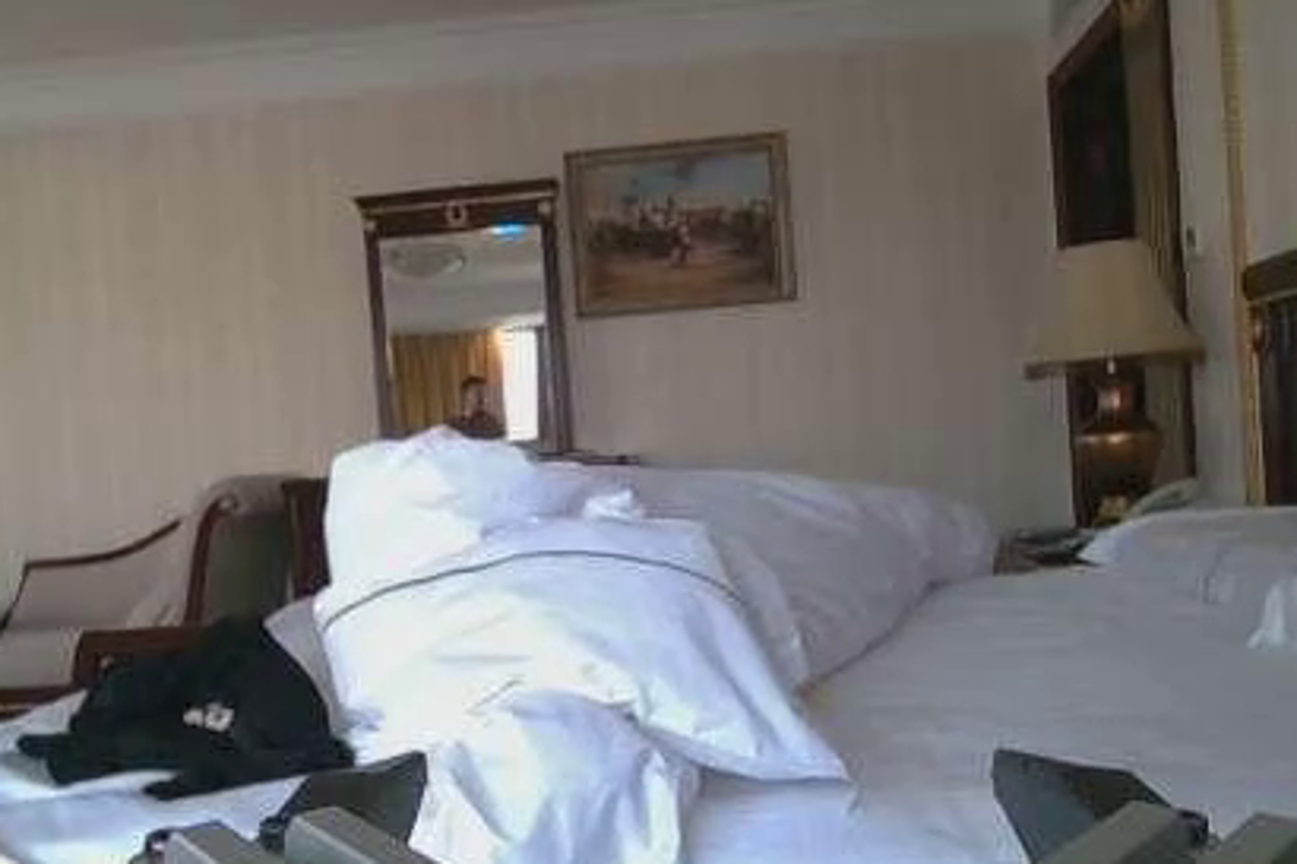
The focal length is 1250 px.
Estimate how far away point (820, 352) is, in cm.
442.9
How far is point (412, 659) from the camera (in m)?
1.075
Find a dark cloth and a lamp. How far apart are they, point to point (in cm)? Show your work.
Dark cloth: at (219, 710), depth: about 127.9 cm
Lamp: at (1105, 314), depth: about 304.7 cm
Offset in the image plane: about 169.7 cm
Depth offset = 304.7 - 127.9 = 176.8 cm
Total distance = sqrt(offset in the image plane^2 + depth offset^2) = sqrt(169.7^2 + 176.8^2) = 245.1 cm
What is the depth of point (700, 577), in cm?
111.2
